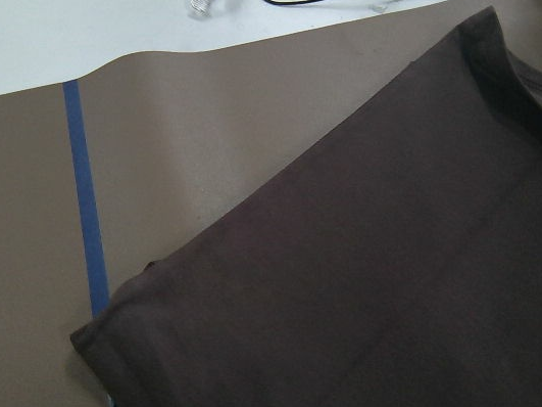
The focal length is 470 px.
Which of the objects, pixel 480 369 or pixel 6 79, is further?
pixel 6 79

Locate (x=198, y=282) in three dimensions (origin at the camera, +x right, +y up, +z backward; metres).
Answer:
(-0.040, -0.043, -0.258)

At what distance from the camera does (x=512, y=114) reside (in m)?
0.319

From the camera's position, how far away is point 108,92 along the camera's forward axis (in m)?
0.326

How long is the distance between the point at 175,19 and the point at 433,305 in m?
0.409

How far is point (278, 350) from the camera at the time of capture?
242 millimetres

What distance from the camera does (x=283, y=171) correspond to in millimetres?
296

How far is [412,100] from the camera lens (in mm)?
326

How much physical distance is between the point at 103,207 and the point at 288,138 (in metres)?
0.122

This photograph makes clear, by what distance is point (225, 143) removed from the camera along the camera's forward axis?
306mm

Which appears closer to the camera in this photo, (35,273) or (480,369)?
(480,369)

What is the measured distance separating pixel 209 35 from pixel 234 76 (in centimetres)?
19.3

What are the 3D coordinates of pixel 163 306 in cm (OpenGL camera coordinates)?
(-5.7, -5.5, -25.1)

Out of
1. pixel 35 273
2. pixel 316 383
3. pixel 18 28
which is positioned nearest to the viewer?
pixel 316 383

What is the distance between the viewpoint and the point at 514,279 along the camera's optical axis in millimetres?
261

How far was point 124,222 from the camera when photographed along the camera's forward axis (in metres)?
0.277

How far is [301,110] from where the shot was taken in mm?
321

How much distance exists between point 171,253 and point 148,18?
34.5 cm

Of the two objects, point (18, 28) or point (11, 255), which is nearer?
point (11, 255)

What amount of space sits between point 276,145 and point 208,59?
3.51 inches

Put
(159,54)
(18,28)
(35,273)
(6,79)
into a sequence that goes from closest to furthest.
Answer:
(35,273) < (159,54) < (6,79) < (18,28)

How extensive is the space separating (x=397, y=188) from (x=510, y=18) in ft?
0.617

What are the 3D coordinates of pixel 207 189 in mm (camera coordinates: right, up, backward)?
(-38, 8, -289)
